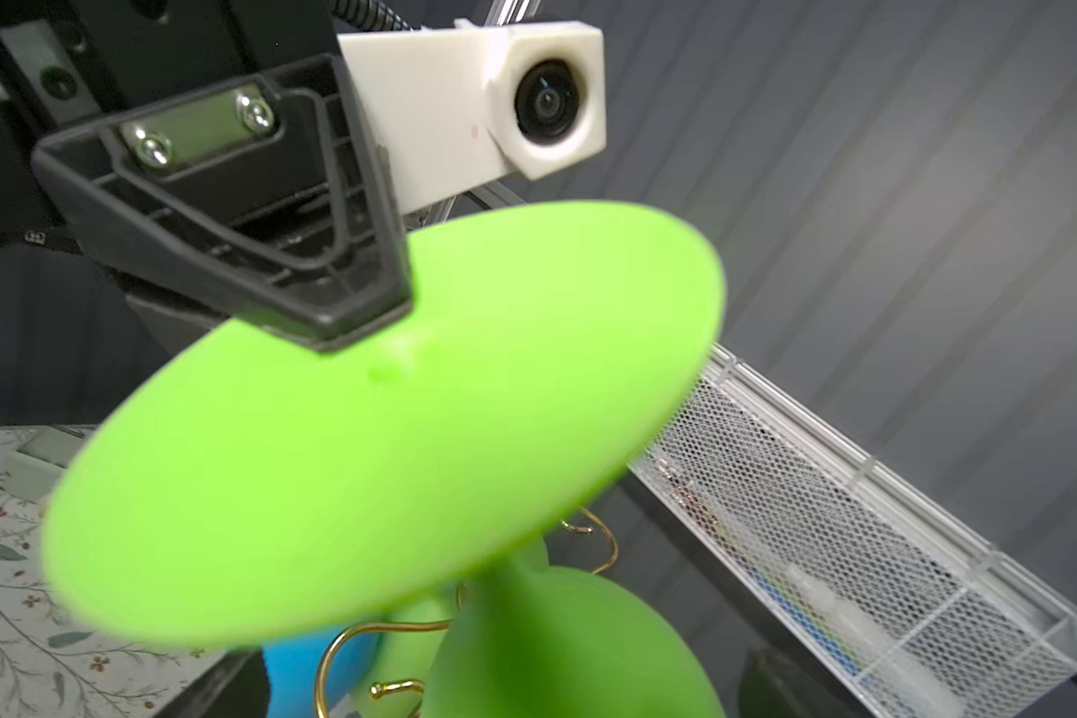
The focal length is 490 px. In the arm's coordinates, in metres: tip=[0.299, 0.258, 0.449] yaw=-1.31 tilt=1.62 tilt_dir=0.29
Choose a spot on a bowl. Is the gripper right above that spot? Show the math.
Bowl: at (574, 697)
Going straight down, the gripper lands at: (471, 715)
Gap right in the picture ~ 0.011 m
Gap up in the picture ~ -0.005 m, after correcting for the viewing angle (in raw pixels, the point is above the landing spot)
Picture right, in the arm's axes = (cos(yaw), sin(yaw)) = (cos(-1.31), sin(-1.31)) = (0.258, -0.966)
Picture up, in the arm's axes = (-sin(yaw), cos(yaw)) = (0.966, 0.258)
Move = gap right * picture right + gap up * picture up = 0.011 * (0.258, -0.966) + (-0.005) * (0.966, 0.258) = (-0.002, -0.012) m
Target = tip + move = (0.299, 0.258) + (-0.002, -0.012) = (0.297, 0.246) m
Distance to move = sqrt((-0.002)**2 + (-0.012)**2) = 0.012 m
Lined up (within 0.02 m)? 0.012 < 0.02, so yes
